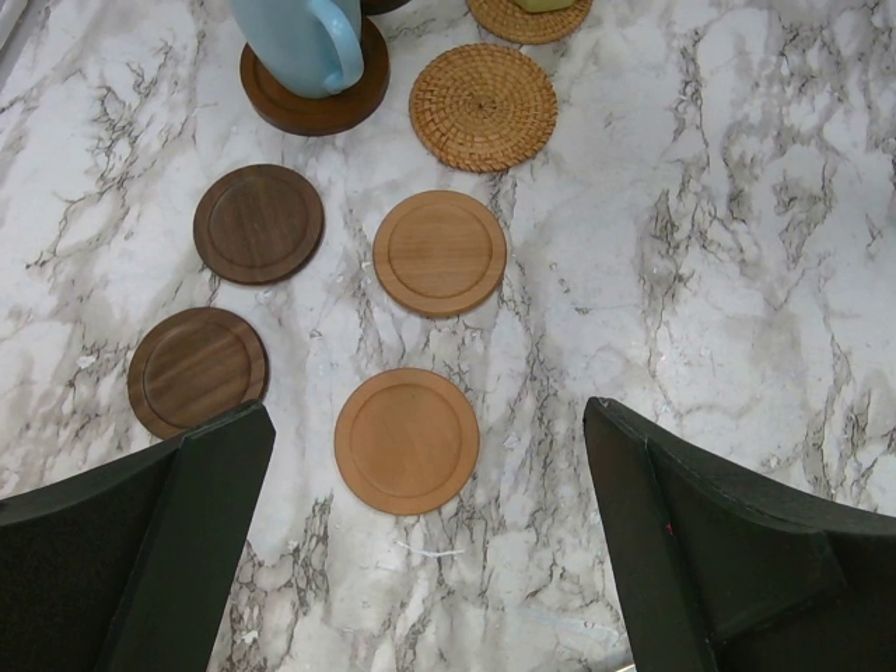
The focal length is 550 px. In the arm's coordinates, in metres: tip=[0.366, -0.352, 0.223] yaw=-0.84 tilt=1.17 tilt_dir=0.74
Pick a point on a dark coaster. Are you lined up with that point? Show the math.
Dark coaster: pixel (259, 216)
Where the gripper would land, going straight down: (446, 466)
Error right in the image ≈ -0.128 m
Error up in the image ≈ 0.167 m
Image right, in the arm's axes = (cos(yaw), sin(yaw)) = (cos(-0.84), sin(-0.84)) = (0.667, -0.745)
Image up, in the arm's axes = (-sin(yaw), cos(yaw)) = (0.745, 0.667)
Move = error right × image right + error up × image up = -0.128 × (0.667, -0.745) + 0.167 × (0.745, 0.667) = (0.039, 0.207) m
Goal = tip + move = (0.366, -0.352) + (0.039, 0.207) = (0.405, -0.145) m
Distance to move = √(0.039² + 0.207²) = 0.211 m
Lined up (within 0.02 m)? 0.211 ≥ 0.02, so no
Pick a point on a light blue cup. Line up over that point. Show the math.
Light blue cup: pixel (305, 41)
Where the gripper would land, going straight down: (446, 466)
Error right in the image ≈ -0.082 m
Error up in the image ≈ 0.244 m
Image right, in the arm's axes = (cos(yaw), sin(yaw)) = (cos(-0.84), sin(-0.84)) = (0.667, -0.745)
Image up, in the arm's axes = (-sin(yaw), cos(yaw)) = (0.745, 0.667)
Move = error right × image right + error up × image up = -0.082 × (0.667, -0.745) + 0.244 × (0.745, 0.667) = (0.127, 0.224) m
Goal = tip + move = (0.366, -0.352) + (0.127, 0.224) = (0.493, -0.128) m
Distance to move = √(0.127² + 0.224²) = 0.257 m
Lined up before the move (within 0.02 m)? 0.257 ≥ 0.02, so no
